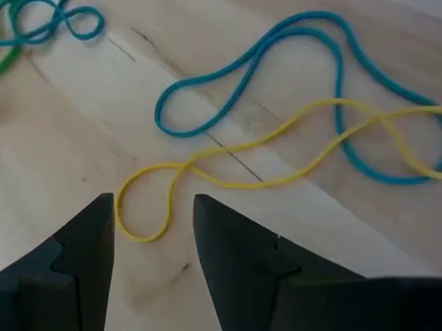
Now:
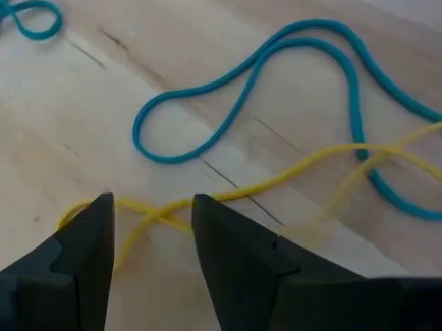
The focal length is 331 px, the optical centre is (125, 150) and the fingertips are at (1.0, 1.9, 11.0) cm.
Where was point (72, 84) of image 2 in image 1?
[111, 75]
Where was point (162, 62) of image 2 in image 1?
[180, 53]
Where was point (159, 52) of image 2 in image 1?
[179, 46]
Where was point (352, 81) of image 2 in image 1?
[339, 66]
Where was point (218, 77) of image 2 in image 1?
[226, 65]
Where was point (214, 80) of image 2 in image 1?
[222, 68]
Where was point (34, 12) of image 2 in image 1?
[81, 17]
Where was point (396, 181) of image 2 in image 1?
[365, 151]
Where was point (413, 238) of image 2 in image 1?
[374, 198]
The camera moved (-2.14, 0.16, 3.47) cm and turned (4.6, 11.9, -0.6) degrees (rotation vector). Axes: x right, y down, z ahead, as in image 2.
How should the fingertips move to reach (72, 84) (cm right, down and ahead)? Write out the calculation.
In image 1: (111, 75)
Lens distortion: small
Without the rotation = (111, 75) rotated by (-4.6, -11.9, 0.6) degrees = (42, 100)
Shift in x = 42 - 72 = -30 px
Pixels from centre = 42 - 125 = -83 px
Depth = (focal length * move right - pixels from centre * move ahead) / shift = (331 * (-2.14) - (-83) * 3.47) / (-30) = (-708.34 - (-288.01)) / (-30) = -420.33 / (-30) = 14.0 cm
Right of the camera = (x - centre x) * depth / focal length = (72 - 125) * 14.0 / 331 = -2.2 cm
Down from the camera = (y - centre y) * depth / focal length = (84 - 150) * 14.0 / 331 = -2.8 cm
From the fingertips = (right, down, depth) - fingertips = (-2.2, -2.8, 14.0) - (1.0, 1.9, 11.0) = (-3.2, -4.7, 3.0) cm
Would closing now pinch that exact spot? no
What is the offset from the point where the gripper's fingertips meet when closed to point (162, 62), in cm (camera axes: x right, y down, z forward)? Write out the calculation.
In image 1: (180, 53)
Lens distortion: small
Without the rotation = (180, 53) rotated by (-4.6, -11.9, 0.6) degrees = (111, 83)
Shift in x = 111 - 162 = -51 px
Pixels from centre = 111 - 125 = -14 px
Depth = (focal length * move right - pixels from centre * move ahead) / shift = (331 * (-2.14) - (-14) * 3.47) / (-51) = (-708.34 - (-48.58)) / (-51) = -659.76 / (-51) = 12.9 cm
Right of the camera = (x - centre x) * depth / focal length = (162 - 125) * 12.9 / 331 = 1.4 cm
Down from the camera = (y - centre y) * depth / focal length = (62 - 150) * 12.9 / 331 = -3.4 cm
From the fingertips = (right, down, depth) - fingertips = (1.4, -3.4, 12.9) - (1.0, 1.9, 11.0) = (0.4, -5.3, 1.9) cm
Would closing now pinch that exact spot? no
